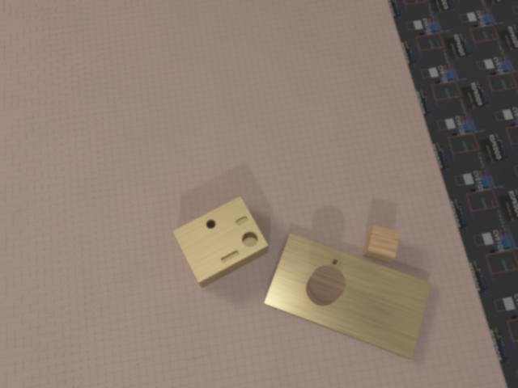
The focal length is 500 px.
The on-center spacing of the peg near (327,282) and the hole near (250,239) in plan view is 3.8 inches.
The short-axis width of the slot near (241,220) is 0.3 inches.
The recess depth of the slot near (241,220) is 0.3 inches.
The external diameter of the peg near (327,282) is 1.5 inches.
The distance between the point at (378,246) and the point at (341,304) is 3.1 inches.
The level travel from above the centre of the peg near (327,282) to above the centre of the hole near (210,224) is 5.7 inches.
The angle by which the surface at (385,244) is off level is 0°.
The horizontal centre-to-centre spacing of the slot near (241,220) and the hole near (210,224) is 1.4 inches.
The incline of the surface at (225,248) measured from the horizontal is 0°.
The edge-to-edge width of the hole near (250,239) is 0.7 inches.
